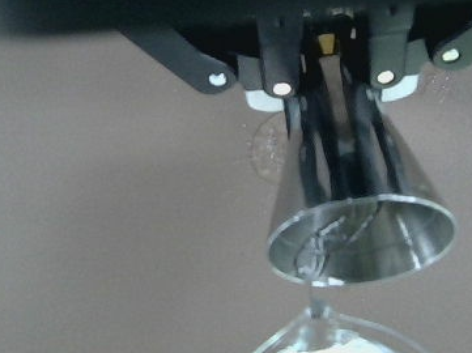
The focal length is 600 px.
If I'm looking through this camera, how far away is the metal jigger at 365,178?

15.3 centimeters

How wide must the gripper open to fit around the metal jigger at 365,178?

4.2 centimeters

